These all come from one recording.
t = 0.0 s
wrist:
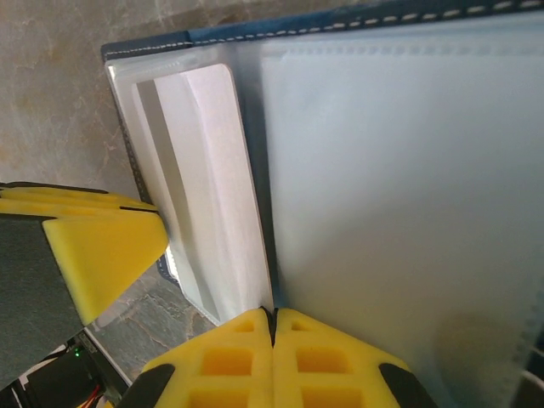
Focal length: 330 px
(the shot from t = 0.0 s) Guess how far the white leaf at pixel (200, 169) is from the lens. about 3.8 inches
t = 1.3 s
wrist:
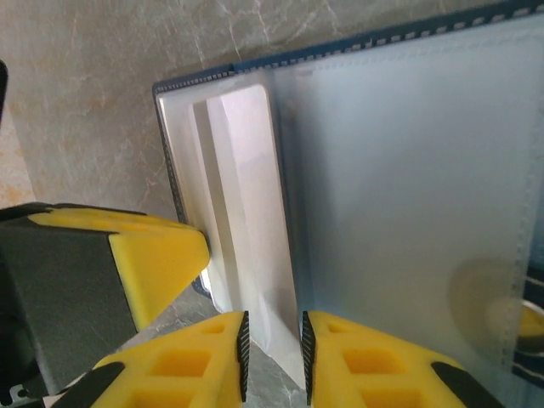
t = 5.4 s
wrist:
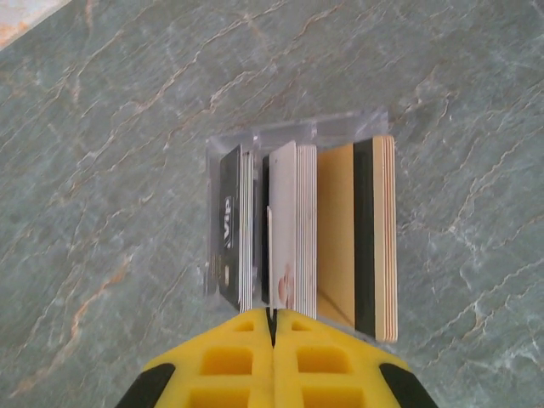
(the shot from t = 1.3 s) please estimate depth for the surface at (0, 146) about 20.7 inches
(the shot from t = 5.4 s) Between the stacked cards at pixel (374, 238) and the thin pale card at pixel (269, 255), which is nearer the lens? the stacked cards
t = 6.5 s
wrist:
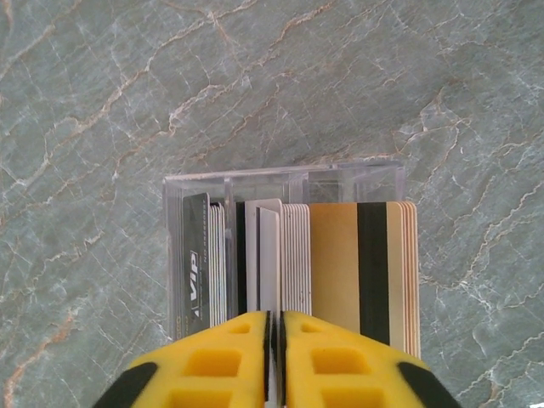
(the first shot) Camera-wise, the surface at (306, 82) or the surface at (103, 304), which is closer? the surface at (306, 82)
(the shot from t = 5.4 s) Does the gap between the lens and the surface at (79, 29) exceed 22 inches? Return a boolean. false
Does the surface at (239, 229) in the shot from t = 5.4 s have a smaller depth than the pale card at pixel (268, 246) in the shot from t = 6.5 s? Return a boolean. false
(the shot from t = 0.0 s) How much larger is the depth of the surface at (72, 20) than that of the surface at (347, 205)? about 3.0 inches
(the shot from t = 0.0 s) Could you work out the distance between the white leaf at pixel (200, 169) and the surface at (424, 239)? about 2.5 inches
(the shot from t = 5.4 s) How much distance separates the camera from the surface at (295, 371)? about 2.4 inches
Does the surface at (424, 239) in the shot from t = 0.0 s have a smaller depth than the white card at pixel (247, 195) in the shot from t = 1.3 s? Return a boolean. true
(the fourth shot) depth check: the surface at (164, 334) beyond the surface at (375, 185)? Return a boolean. true
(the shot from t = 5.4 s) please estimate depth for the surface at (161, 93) about 10.2 inches
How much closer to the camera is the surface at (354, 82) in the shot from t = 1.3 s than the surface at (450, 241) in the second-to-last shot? 4.3 inches
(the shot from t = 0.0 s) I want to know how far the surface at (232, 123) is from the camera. about 3.2 inches
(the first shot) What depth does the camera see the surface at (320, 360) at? about 2.8 inches
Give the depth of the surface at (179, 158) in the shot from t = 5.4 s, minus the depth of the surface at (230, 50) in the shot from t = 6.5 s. 2.4 inches
